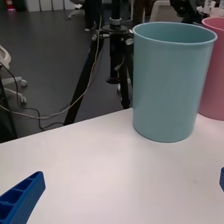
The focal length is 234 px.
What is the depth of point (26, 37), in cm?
406.8
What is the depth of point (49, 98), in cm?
229.6
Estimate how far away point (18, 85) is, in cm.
245.2
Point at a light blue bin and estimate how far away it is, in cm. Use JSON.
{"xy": [167, 86], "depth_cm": 43.9}
